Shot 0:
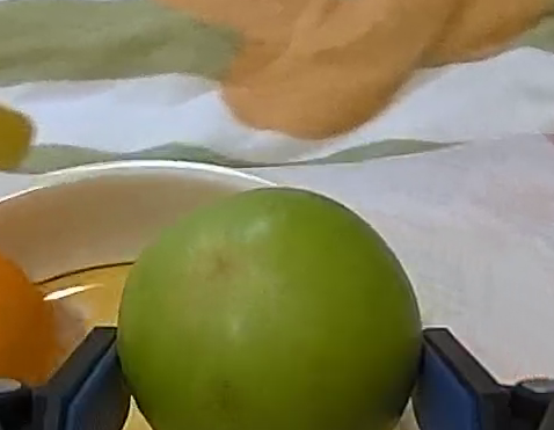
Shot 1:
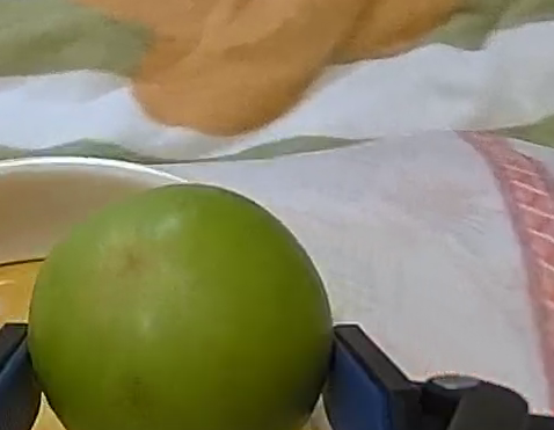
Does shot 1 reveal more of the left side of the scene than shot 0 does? no
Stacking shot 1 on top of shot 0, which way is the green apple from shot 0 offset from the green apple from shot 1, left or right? right
